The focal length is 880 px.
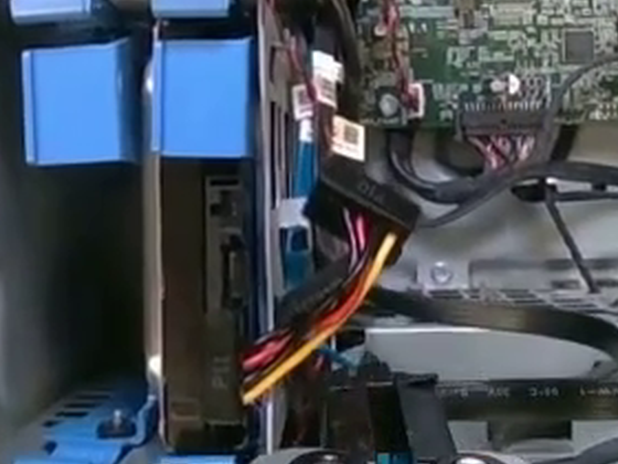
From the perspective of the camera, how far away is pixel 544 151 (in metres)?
0.326

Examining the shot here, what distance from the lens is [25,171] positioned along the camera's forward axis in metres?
0.237

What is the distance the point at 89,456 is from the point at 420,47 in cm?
19.5

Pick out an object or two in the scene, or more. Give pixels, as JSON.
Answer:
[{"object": "black flat wire", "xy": [555, 394]}]

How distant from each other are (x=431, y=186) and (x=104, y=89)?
0.160 m

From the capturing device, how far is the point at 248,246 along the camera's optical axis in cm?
20.1

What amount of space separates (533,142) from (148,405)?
0.174m

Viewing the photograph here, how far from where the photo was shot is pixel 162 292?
20.1cm

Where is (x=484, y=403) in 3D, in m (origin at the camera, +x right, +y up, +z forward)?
(0.034, -0.033, 0.171)

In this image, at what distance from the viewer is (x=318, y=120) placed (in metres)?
0.277

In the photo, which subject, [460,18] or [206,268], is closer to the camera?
[206,268]

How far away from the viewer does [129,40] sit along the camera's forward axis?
0.665 ft

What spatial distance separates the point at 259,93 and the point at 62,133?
45mm

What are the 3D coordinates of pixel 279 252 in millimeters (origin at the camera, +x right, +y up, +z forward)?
(-8, -5, 226)

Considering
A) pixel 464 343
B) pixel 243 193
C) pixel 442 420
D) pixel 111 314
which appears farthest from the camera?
pixel 111 314

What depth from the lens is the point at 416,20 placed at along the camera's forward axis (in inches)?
12.83

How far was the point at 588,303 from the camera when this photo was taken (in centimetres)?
29.7

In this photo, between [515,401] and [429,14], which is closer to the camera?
[515,401]
